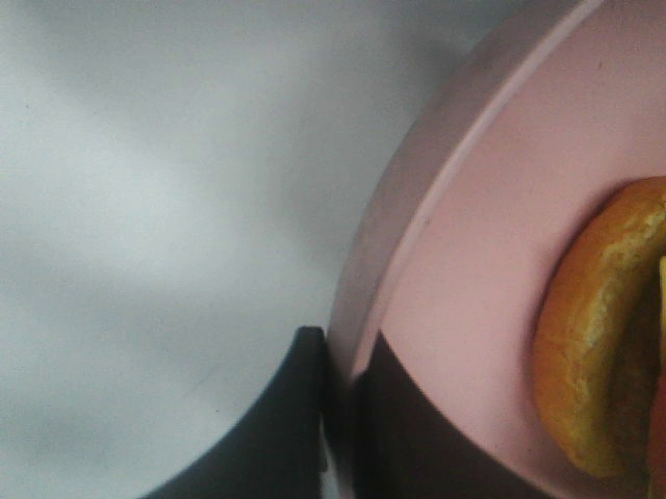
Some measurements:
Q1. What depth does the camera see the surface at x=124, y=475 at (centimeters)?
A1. 23.3 centimeters

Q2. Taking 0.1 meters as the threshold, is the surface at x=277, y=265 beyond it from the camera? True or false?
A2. true

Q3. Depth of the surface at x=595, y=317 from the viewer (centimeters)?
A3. 13.5 centimeters

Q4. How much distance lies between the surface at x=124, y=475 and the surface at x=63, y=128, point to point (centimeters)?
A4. 15.3 centimeters

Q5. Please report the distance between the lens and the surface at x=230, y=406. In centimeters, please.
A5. 25.0 centimeters

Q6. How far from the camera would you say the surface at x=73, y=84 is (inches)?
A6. 6.9 inches

